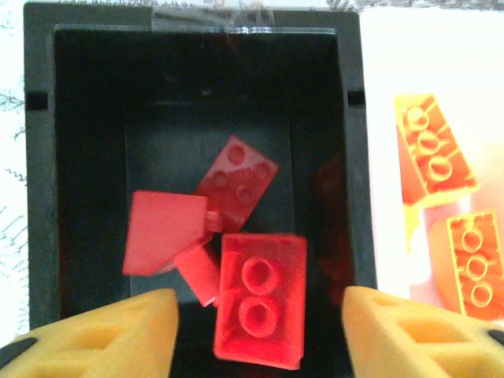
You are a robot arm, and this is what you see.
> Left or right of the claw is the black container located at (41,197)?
Left.
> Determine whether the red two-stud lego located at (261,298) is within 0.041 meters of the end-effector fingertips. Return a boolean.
True
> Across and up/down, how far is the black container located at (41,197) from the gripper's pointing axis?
Left by 7.2 centimeters / up by 2.6 centimeters.
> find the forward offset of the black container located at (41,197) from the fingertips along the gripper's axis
Around 2.0 centimeters.
